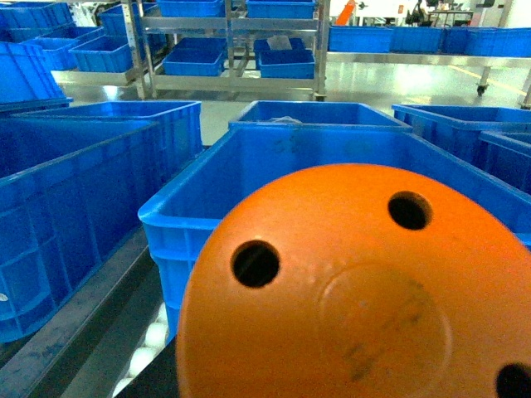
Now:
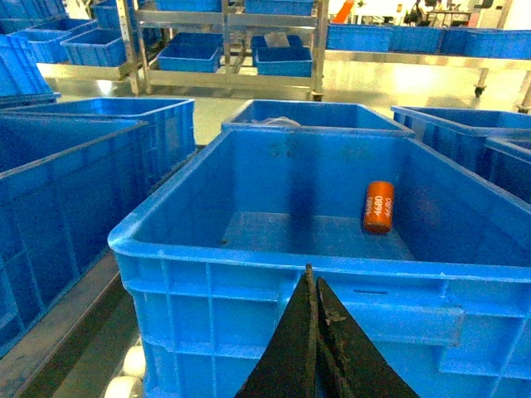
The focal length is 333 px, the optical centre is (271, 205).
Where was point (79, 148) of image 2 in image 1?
[99, 145]
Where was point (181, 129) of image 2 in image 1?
[189, 130]
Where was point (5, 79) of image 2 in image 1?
[22, 85]
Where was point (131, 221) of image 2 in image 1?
[156, 201]
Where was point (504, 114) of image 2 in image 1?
[503, 110]
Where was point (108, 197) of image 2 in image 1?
[124, 192]
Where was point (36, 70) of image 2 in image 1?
[50, 76]
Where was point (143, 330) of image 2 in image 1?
[167, 297]
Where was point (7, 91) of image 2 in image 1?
[24, 96]
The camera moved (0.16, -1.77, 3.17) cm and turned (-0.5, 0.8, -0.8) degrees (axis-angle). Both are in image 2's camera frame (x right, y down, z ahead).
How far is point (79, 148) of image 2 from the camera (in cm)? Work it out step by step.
Same point in image 1: (99, 145)
Lens distortion: small
Without the rotation = (99, 145) rotated by (0.5, -0.8, 0.8) degrees = (94, 139)
Parallax in x = 94 - 79 = 15 px
Pixels from centre = 94 - 271 = -177 px
Depth = (focal length * move right - pixels from centre * move ahead) / parallax = (333 * 0.16 - (-177) * 3.17) / 15 = (53.28 - (-561.09)) / 15 = 614.37 / 15 = 41.0 cm
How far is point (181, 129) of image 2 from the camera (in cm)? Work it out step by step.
Same point in image 1: (189, 130)
Lens distortion: small
Without the rotation = (189, 130) rotated by (0.5, -0.8, 0.8) degrees = (185, 125)
Parallax in x = 185 - 181 = 4 px, too small to triangulate
Depth by eye ~ 90.2 cm
